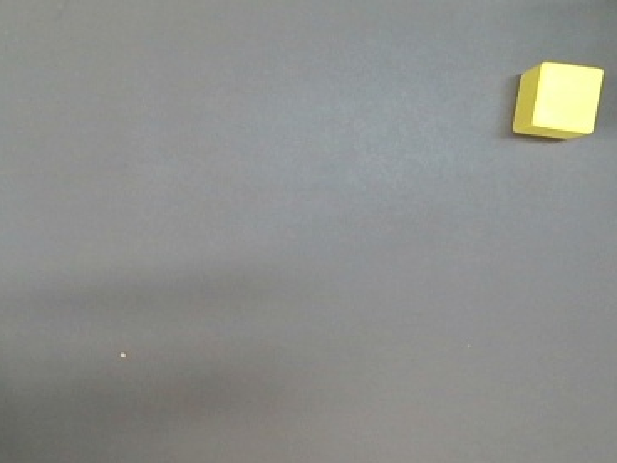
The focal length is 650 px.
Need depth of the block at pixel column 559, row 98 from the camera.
Roughly 504 millimetres.

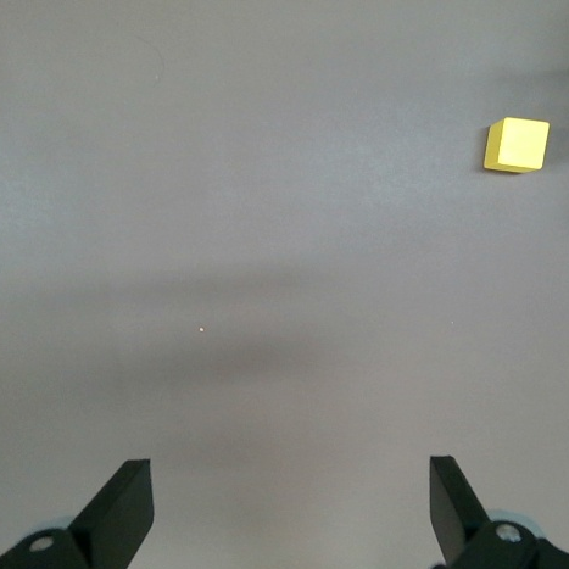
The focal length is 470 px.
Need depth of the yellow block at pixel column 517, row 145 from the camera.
Roughly 507 millimetres.

